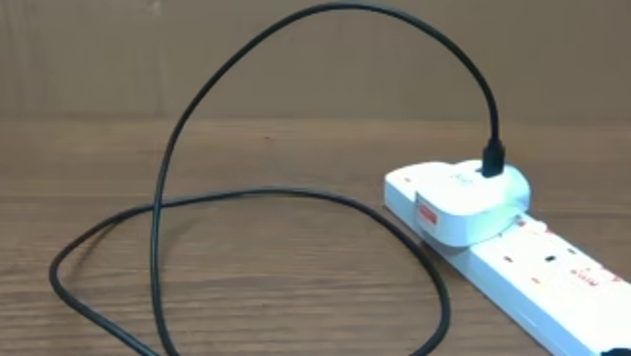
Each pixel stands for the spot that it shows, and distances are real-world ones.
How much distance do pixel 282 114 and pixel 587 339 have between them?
38.0 cm

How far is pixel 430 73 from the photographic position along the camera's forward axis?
61.3 cm

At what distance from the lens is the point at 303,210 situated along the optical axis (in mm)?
484

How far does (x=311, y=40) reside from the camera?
602 millimetres

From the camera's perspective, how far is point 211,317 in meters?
0.379

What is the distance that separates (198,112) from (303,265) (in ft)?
0.894

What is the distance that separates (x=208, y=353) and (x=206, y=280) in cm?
6.5

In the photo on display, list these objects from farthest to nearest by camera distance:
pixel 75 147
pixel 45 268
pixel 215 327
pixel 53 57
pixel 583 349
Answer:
1. pixel 53 57
2. pixel 75 147
3. pixel 45 268
4. pixel 215 327
5. pixel 583 349

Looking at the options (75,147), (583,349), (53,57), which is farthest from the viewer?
(53,57)

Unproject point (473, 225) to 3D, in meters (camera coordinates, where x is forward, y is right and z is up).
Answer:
(0.391, 0.095, -0.029)

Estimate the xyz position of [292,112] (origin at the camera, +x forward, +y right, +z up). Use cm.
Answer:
(63.7, -2.4, 6.6)

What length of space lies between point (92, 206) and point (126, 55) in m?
0.192

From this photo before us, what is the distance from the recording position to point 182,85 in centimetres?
62.8

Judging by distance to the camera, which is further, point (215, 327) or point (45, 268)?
point (45, 268)

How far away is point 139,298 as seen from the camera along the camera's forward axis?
0.393 meters

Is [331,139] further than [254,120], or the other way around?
[254,120]

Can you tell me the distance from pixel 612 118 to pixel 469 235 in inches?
12.48

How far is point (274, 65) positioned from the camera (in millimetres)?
614

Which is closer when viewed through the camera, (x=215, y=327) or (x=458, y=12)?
(x=215, y=327)

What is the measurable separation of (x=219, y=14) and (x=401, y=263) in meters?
0.308

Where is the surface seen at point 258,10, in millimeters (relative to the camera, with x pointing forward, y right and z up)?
(591, -54, 158)

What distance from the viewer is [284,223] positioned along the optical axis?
46.7 centimetres

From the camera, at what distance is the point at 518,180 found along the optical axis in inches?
16.08
